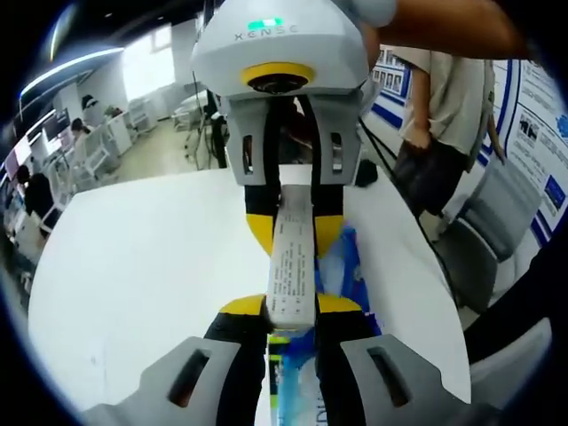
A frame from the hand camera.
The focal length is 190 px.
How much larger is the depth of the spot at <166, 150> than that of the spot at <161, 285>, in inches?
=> 79.2 in.
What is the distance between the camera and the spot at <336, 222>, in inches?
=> 5.2 in.
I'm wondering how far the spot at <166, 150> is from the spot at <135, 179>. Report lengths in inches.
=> 28.1 in.
